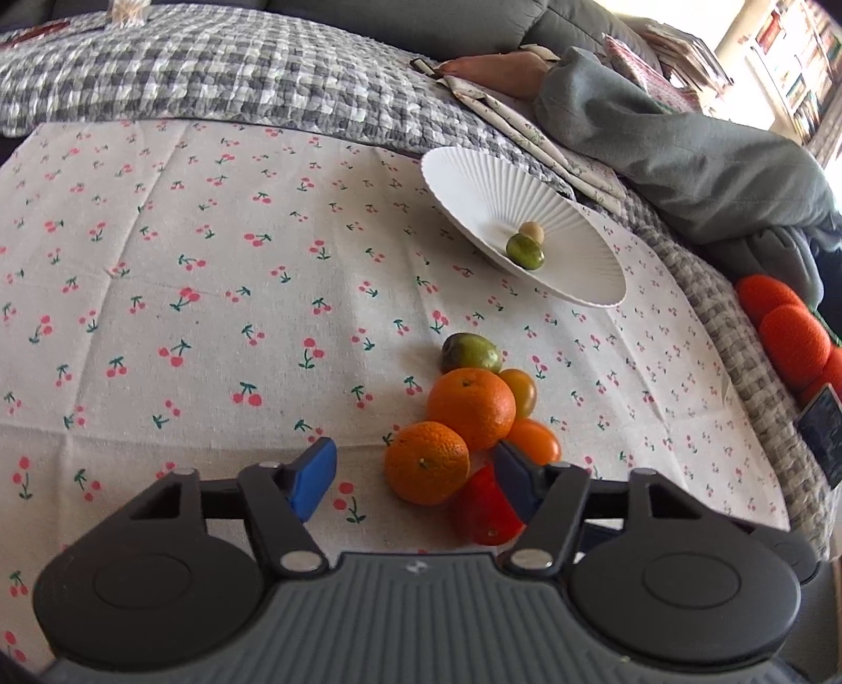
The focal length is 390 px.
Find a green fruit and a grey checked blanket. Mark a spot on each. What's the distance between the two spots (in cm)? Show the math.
Green fruit: pixel (469, 353), depth ≈ 21.8 cm
Grey checked blanket: pixel (210, 68), depth ≈ 27.5 cm
Gap in the image plane ≈ 37.2 cm
Depth gap = 27.5 − 21.8 = 5.7 cm
Distance = √(gap in the image plane² + depth gap²) = √(37.2² + 5.7²) = 37.6 cm
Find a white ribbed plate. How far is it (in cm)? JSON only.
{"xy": [574, 247], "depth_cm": 37.0}
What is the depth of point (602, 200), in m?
0.49
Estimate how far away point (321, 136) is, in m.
0.34
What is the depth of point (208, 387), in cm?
16.7
